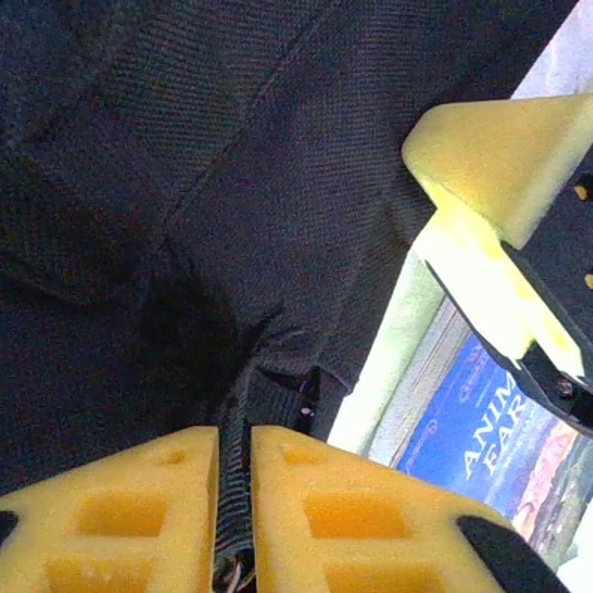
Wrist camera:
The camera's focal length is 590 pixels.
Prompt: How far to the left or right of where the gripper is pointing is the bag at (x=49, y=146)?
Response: 2.8 centimetres left

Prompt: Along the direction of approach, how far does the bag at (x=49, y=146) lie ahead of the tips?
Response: 1.4 centimetres

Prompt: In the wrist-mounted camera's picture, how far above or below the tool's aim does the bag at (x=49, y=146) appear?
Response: 4.1 centimetres up

